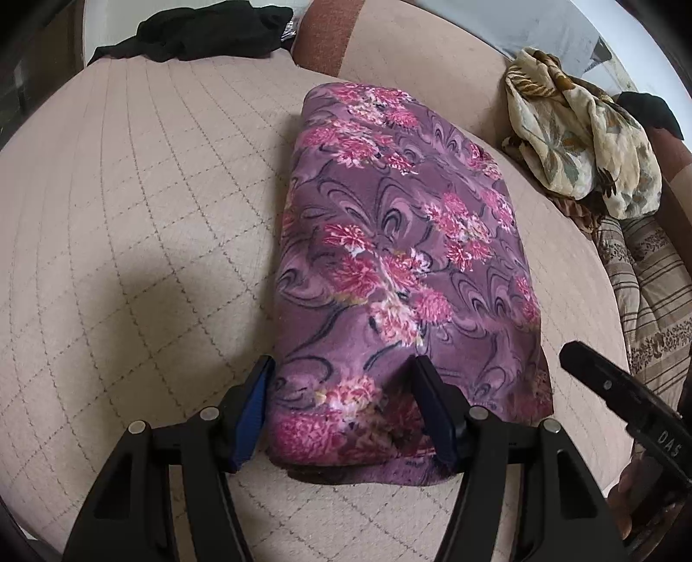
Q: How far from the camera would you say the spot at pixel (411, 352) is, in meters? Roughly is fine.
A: 0.10m
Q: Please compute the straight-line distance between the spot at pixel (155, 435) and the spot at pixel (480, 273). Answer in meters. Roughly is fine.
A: 0.18m
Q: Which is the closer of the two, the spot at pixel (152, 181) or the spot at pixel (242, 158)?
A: the spot at pixel (152, 181)
